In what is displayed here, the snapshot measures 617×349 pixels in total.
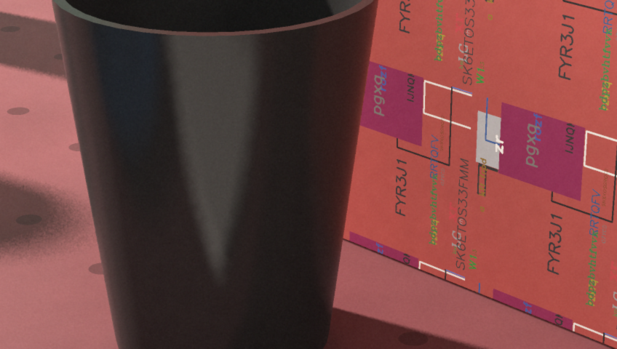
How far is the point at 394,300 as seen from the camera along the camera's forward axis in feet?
1.82

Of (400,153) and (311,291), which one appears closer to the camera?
(311,291)

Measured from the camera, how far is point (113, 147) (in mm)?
478

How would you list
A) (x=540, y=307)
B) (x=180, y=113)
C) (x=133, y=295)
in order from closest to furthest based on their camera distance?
(x=180, y=113) → (x=133, y=295) → (x=540, y=307)

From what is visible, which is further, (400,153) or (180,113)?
(400,153)

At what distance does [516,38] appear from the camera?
51.8 cm

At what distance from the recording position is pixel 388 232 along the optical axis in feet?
1.90

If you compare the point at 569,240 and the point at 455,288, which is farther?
the point at 455,288

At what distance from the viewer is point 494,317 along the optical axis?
1.781 feet

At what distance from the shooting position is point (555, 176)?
0.52 meters

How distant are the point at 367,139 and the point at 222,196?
10.9cm

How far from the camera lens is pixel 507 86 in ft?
1.72

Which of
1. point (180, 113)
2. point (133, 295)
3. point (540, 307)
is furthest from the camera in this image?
point (540, 307)

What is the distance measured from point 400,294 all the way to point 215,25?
4.02 inches

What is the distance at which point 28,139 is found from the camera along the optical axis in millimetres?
681

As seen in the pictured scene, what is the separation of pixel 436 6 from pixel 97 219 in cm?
12.1

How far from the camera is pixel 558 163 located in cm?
51.9

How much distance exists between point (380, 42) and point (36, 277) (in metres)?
0.13

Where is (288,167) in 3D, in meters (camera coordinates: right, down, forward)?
(-0.005, -0.002, 0.476)

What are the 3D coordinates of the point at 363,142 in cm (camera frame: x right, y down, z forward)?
(1.8, -1.0, 57.5)

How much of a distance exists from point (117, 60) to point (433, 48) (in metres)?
0.12

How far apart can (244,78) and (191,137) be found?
0.02m

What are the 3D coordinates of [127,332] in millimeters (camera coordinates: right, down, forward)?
(-52, 45, 511)
